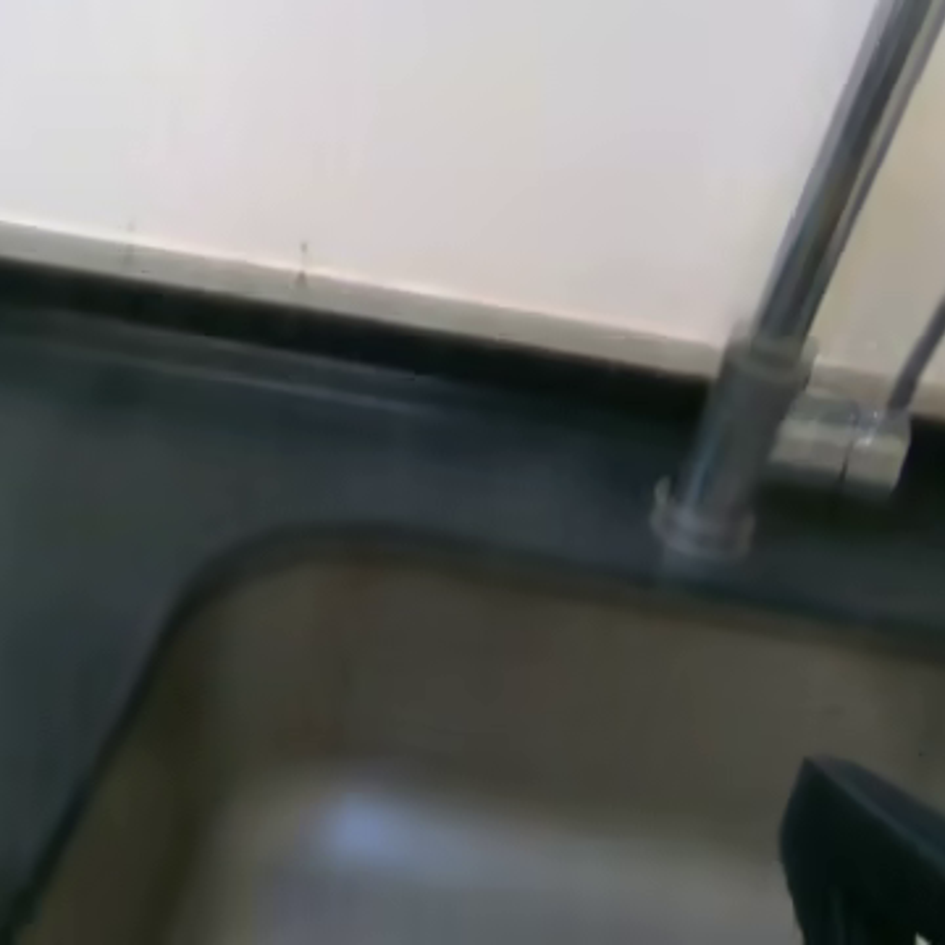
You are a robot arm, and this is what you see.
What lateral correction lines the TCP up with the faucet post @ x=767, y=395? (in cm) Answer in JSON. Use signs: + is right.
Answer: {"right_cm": 15.8}
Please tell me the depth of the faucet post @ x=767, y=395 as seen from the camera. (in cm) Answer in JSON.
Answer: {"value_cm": 35.0}
